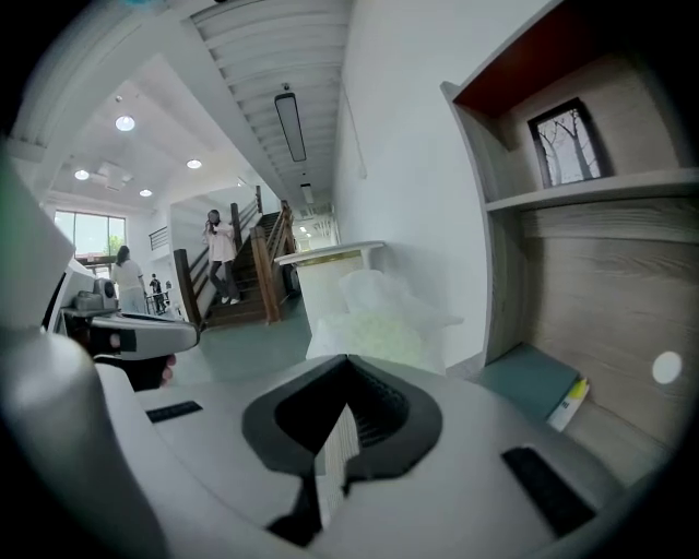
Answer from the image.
depth from camera for the surface at (450, 360)
Reply in plain English.
Around 0.55m.

please estimate depth for the surface at (271, 211)
Reply in plain English.
Close to 5.00m.

How far are the surface at (300, 268) and the surface at (199, 302) from each other? Reply in plain English.
I'd say 2.81m.

How far away does the surface at (305, 207) sit from the point where this was shot? Reply in plain English.
4.74m from the camera.

